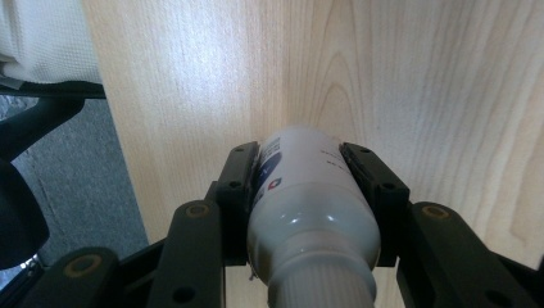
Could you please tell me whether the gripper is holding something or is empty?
The gripper is holding something between its jaws.

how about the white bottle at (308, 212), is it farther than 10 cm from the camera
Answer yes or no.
No.

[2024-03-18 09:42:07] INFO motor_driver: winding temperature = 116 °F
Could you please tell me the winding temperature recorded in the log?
116 °F

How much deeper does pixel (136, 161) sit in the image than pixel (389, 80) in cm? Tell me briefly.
The camera's distance to pixel (136, 161) is greater than its distance to pixel (389, 80) by 2.7 cm.

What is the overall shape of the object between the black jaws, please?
Roughly cylindrical, with a narrower neck

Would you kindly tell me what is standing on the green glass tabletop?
The tabletop isn't green glass; it has a light wood-grain surface.

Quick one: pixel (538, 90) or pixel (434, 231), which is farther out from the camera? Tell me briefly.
When pixel (434, 231) and pixel (538, 90) are compared by camera distance, the farther is pixel (538, 90).

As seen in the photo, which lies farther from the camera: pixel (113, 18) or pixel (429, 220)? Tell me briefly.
Measured from the camera, the farther of pixel (113, 18) and pixel (429, 220) is pixel (113, 18).

